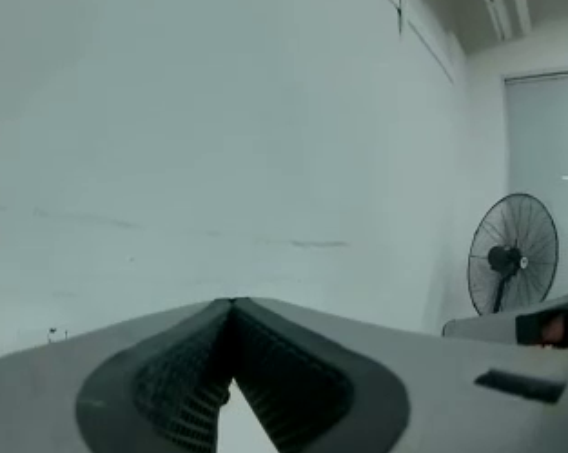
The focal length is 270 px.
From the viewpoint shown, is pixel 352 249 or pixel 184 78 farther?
pixel 352 249

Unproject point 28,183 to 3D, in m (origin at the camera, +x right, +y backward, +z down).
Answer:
(-0.426, -0.336, -0.051)

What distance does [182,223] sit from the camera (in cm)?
55.1

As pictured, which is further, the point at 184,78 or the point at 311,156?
the point at 311,156

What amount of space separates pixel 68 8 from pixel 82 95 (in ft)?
0.575

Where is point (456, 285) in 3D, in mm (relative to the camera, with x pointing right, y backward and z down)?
(1335, -2084, 493)

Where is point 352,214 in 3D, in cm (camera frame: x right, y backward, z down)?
(23.5, -95.2, -3.6)

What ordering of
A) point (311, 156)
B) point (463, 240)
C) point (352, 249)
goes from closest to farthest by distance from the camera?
point (311, 156)
point (352, 249)
point (463, 240)

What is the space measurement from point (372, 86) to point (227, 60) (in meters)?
0.627

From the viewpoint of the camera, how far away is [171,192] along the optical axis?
520 mm

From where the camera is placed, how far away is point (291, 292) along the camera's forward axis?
0.813 m

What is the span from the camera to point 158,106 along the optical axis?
459 millimetres

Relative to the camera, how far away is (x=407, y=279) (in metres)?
1.369

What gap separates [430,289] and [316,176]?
128.8cm

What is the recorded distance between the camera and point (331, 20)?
73.8 cm

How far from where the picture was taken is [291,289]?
0.808m

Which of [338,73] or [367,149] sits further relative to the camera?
[367,149]

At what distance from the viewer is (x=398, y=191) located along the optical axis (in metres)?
1.152

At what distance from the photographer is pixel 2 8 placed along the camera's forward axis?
21.0 centimetres

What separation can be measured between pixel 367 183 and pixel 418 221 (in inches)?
20.98

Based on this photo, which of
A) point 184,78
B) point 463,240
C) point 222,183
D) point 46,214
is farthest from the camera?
point 463,240

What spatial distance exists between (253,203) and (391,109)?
755mm

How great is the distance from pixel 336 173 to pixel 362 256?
0.348 meters
